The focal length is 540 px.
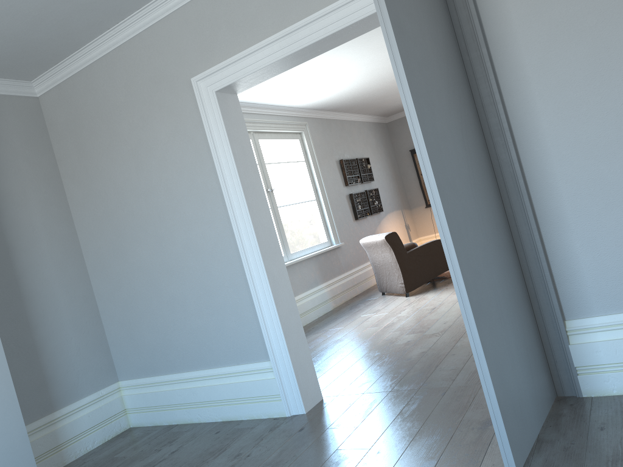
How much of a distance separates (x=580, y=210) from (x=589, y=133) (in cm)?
34

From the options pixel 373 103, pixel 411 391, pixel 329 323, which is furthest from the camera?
pixel 373 103

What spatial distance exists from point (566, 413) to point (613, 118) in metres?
1.30

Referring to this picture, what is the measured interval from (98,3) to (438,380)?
3.05 meters

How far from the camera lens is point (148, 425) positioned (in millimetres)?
4038

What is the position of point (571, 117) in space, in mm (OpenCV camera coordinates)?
(1154, -499, 2395)

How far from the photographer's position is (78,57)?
12.6ft

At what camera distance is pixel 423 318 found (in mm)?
5018

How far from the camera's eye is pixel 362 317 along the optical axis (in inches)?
232

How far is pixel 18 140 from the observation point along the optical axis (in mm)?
3967

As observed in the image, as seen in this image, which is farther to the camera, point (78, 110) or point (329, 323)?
point (329, 323)

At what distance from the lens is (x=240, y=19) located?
318 cm

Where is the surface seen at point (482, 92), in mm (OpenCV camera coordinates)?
(805, -651, 2546)

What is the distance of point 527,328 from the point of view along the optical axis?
247 centimetres

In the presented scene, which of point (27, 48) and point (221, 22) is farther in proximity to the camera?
point (27, 48)

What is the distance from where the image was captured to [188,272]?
3.67 m

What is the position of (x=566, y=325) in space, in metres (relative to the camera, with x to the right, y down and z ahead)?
(1.19, 0.44, 2.51)

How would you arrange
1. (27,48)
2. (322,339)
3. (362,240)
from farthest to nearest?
(362,240), (322,339), (27,48)

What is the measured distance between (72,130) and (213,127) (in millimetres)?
1369

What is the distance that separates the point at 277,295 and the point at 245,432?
2.81 ft

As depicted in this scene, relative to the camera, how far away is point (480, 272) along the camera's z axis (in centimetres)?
215

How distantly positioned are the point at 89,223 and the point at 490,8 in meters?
3.14

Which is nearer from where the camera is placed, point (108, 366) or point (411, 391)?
point (411, 391)
